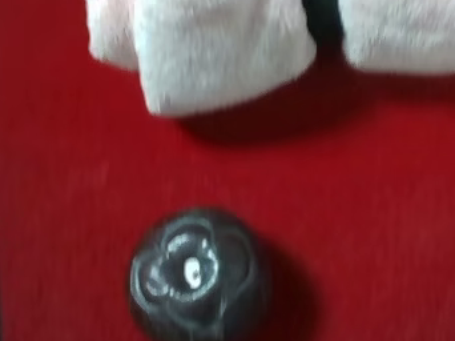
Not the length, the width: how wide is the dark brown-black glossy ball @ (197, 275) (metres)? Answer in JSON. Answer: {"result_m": 0.055}
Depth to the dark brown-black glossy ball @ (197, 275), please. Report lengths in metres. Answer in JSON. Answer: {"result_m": 0.312}
